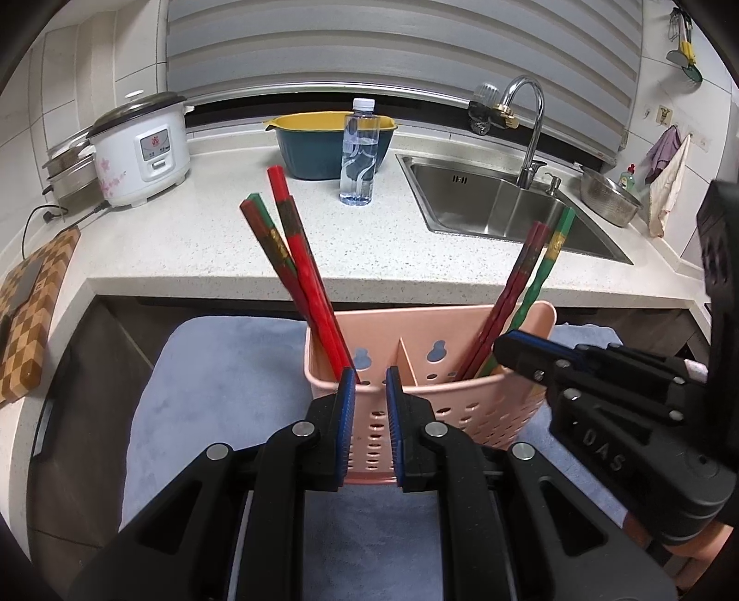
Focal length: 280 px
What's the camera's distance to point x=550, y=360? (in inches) around 4.5 in
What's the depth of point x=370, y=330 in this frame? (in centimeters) around 19.8 cm
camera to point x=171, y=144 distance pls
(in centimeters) around 41.9 cm
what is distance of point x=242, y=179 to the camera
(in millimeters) around 522 mm
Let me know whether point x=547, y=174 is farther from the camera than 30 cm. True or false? true
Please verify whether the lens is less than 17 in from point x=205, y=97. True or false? false
